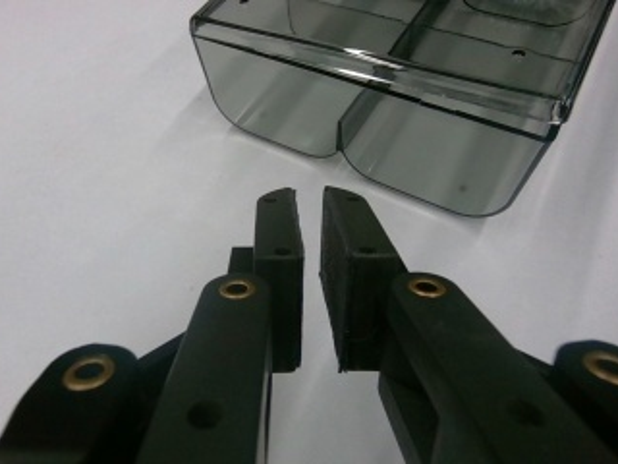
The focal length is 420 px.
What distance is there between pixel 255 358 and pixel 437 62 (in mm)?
180

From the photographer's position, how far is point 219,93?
16.6 centimetres

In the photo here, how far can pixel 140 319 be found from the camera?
13.8 centimetres

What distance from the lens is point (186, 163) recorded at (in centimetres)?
17.5

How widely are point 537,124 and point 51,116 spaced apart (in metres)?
0.207

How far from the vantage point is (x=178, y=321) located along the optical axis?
138mm

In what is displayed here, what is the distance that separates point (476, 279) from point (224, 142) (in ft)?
0.372

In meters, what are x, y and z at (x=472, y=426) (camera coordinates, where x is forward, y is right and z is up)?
(0.047, 0.018, -0.021)

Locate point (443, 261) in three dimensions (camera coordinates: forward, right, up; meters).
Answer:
(0.145, 0.045, -0.010)

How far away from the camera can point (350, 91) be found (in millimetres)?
131

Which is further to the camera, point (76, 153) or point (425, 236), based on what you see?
point (76, 153)

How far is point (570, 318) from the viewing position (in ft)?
0.436

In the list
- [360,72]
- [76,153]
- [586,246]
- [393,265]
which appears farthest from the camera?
[76,153]

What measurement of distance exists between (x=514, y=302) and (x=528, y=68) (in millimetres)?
110

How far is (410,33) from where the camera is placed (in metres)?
0.180

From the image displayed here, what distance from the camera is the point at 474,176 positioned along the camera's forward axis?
133 mm

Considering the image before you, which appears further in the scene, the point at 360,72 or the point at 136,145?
the point at 136,145

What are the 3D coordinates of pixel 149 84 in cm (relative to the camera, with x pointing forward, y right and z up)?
(20.5, -8.1, 7.5)

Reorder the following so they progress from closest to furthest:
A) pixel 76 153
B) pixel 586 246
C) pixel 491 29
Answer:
pixel 586 246 < pixel 76 153 < pixel 491 29

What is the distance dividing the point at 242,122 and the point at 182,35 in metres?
0.090

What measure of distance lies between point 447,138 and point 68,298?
0.453 ft

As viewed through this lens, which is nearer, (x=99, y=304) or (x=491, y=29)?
(x=99, y=304)

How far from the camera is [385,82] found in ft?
0.401
